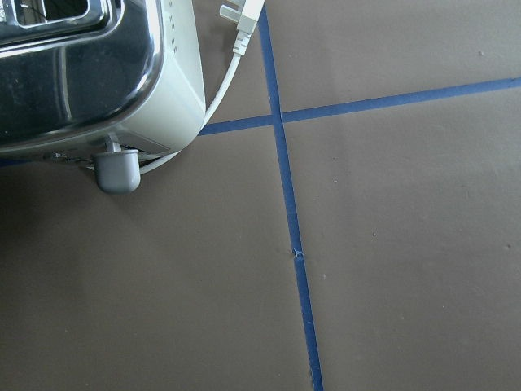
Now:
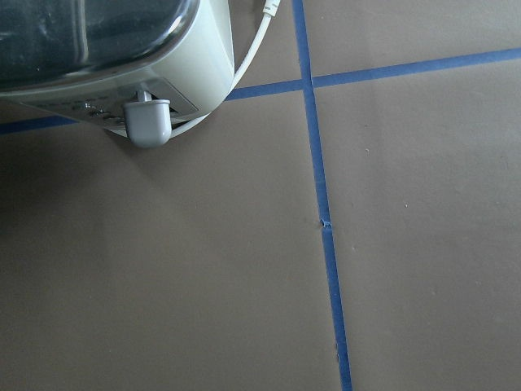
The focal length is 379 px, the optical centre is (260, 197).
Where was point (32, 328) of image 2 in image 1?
[7, 364]
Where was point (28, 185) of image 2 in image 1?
[3, 221]
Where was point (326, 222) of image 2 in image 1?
[297, 252]
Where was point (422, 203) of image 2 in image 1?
[389, 231]
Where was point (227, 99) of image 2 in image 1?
[200, 134]
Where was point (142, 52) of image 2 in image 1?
[109, 113]
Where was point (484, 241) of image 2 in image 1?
[449, 267]
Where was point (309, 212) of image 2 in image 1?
[282, 242]
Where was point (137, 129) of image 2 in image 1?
[106, 178]
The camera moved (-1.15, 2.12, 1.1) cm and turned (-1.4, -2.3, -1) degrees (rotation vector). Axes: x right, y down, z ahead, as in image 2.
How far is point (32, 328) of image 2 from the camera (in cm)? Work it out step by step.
In image 1: (7, 364)
Lens distortion: small
Corrected for the turn = (7, 364) rotated by (1.4, 2.3, 1) degrees = (28, 345)
Disparity in y = 345 - 328 = 17 px
Pixels from centre = 345 - 197 = 148 px
Depth = (focal length * move down - pixels from centre * move ahead) / disparity = (379 * 2.12 - 148 * 1.1) / 17 = (803.48 - 162.8) / 17 = 640.68 / 17 = 37.7 cm
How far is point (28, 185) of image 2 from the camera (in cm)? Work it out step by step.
In image 1: (3, 221)
Lens distortion: small
Corrected for the turn = (3, 221) rotated by (1.4, 2.3, 1) degrees = (25, 207)
Disparity in y = 207 - 185 = 22 px
Pixels from centre = 207 - 197 = 10 px
Depth = (focal length * move down - pixels from centre * move ahead) / disparity = (379 * 2.12 - 10 * 1.1) / 22 = (803.48 - 11) / 22 = 792.48 / 22 = 36.0 cm
